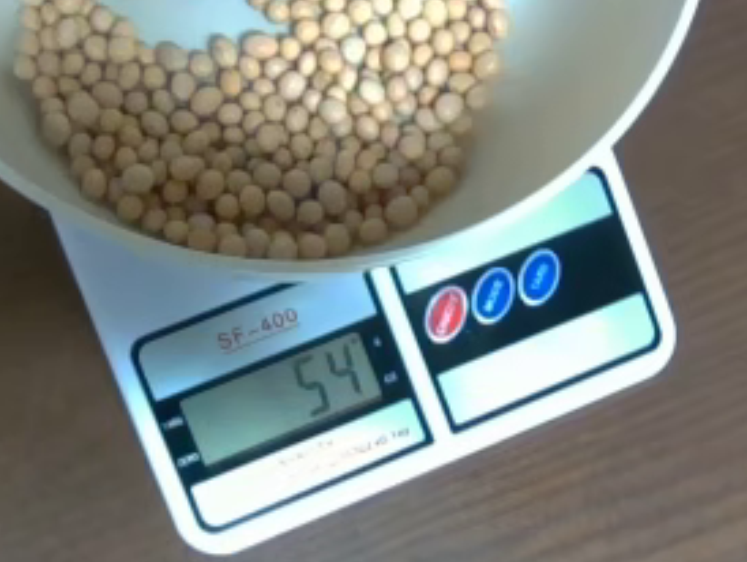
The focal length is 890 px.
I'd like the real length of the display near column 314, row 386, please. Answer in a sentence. That's around 5.2 centimeters.
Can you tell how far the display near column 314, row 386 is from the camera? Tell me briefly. Maybe 24.3 centimeters.
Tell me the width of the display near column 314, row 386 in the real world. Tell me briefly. Approximately 1.9 centimeters.
